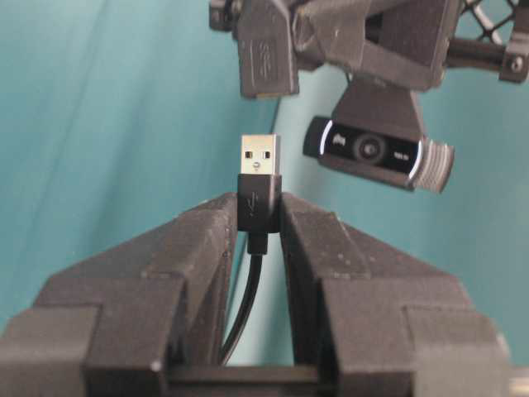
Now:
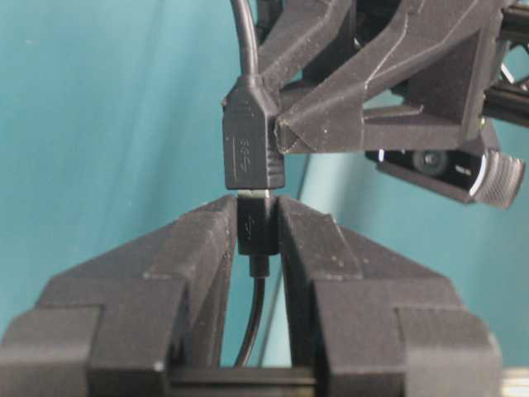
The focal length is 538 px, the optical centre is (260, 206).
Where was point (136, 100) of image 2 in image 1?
[100, 126]
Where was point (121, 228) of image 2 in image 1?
[79, 251]
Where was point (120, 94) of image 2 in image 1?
[84, 119]
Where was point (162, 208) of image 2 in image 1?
[121, 234]
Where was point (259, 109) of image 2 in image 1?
moved
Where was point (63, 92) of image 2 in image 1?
[29, 113]
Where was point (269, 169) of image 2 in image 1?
moved
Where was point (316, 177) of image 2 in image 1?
hidden
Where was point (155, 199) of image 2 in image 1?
[115, 224]
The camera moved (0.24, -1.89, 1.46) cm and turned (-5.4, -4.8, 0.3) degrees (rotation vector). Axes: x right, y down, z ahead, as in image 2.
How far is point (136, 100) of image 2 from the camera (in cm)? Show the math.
Same point in image 1: (100, 126)
Lens distortion: small
With the camera's turn undone = (100, 126) rotated by (5.4, 4.8, -0.3) degrees = (145, 76)
Parallax in y = 76 - 100 = -24 px
Pixels from centre = 76 - 206 = -130 px
Depth = (focal length * move down - pixels from centre * move ahead) / parallax = (538 * (-1.89) - (-130) * 1.46) / (-24) = (-1016.82 - (-189.8)) / (-24) = -827.02 / (-24) = 34.5 cm
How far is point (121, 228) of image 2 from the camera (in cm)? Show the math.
Same point in image 1: (79, 251)
Lens distortion: small
With the camera's turn undone = (79, 251) rotated by (5.4, 4.8, -0.3) degrees = (129, 200)
Parallax in y = 200 - 228 = -28 px
Pixels from centre = 200 - 206 = -6 px
Depth = (focal length * move down - pixels from centre * move ahead) / parallax = (538 * (-1.89) - (-6) * 1.46) / (-28) = (-1016.82 - (-8.76)) / (-28) = -1008.06 / (-28) = 36.0 cm
